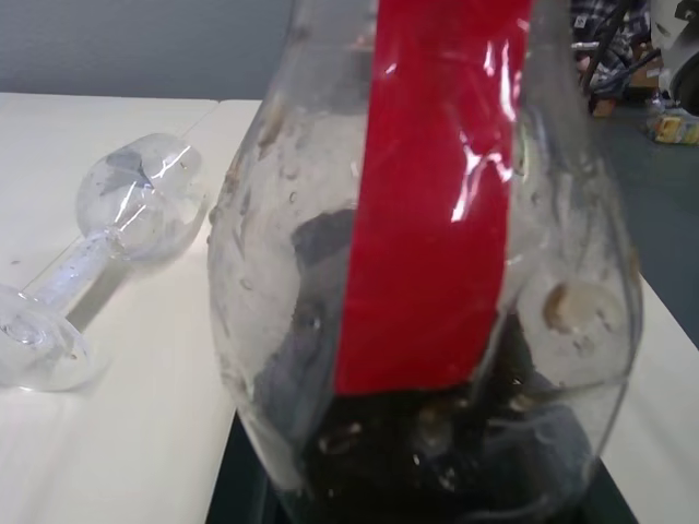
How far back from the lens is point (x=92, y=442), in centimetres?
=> That's 18.4 centimetres.
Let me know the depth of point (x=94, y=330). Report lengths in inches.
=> 9.3 inches, roughly.
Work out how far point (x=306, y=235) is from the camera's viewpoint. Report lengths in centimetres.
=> I'd estimate 8.4 centimetres.
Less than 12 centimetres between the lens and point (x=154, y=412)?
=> no
